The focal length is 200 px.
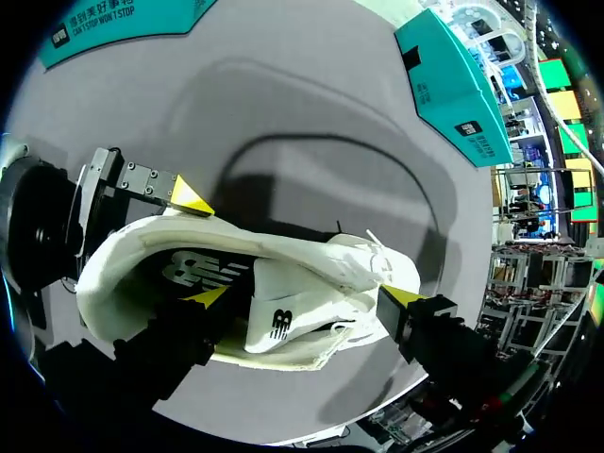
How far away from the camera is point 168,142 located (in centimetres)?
14.5

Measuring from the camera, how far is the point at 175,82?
142 mm

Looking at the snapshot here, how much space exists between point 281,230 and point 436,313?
0.152 meters

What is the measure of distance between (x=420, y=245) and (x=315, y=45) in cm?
34.9

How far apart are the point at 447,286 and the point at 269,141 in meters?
0.440

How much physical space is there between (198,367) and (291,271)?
17.7 cm

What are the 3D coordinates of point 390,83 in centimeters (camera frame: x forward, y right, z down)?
(27.1, 14.7, -23.5)

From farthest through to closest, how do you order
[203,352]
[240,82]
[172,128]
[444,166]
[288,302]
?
[444,166] → [240,82] → [172,128] → [288,302] → [203,352]

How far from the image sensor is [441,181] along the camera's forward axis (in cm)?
31.9

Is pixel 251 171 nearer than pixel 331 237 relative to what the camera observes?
Yes

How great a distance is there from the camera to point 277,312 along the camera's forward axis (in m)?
0.088

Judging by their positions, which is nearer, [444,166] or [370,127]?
[370,127]

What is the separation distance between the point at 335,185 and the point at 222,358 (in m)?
0.191

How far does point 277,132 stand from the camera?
0.624ft

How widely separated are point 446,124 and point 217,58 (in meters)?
0.401

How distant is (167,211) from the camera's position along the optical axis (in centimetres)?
13.2

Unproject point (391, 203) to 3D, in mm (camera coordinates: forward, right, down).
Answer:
(253, 115, -19)

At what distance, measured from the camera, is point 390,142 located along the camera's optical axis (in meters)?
0.257

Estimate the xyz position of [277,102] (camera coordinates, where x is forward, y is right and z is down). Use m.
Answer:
(0.190, -0.031, -0.125)

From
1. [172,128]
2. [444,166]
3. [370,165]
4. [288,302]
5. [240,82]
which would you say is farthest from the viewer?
[444,166]

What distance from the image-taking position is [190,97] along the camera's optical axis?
151 mm

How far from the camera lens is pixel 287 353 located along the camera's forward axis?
3.45 inches

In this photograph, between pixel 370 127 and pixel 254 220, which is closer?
pixel 254 220
